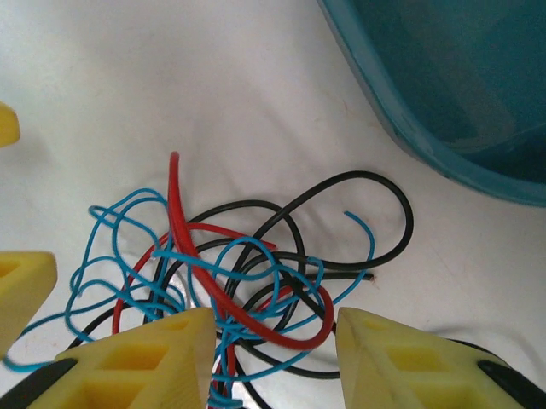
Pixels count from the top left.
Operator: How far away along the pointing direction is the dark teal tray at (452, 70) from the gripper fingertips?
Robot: Estimated 3.2 in.
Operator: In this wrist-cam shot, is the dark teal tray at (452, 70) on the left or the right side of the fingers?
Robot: Right, I think.
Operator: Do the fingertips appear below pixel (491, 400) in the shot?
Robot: No.
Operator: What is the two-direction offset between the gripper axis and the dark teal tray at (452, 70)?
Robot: You'd move 2.9 in right and 2.4 in up.
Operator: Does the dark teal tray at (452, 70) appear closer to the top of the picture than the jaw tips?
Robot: Yes.
